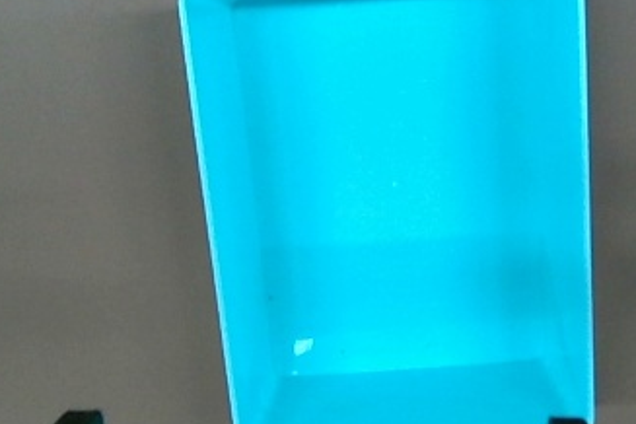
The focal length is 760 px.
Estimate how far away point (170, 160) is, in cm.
56.7
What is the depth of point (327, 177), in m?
0.56
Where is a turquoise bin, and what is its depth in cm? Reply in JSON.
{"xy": [391, 115], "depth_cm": 55.1}
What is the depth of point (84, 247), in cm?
58.1
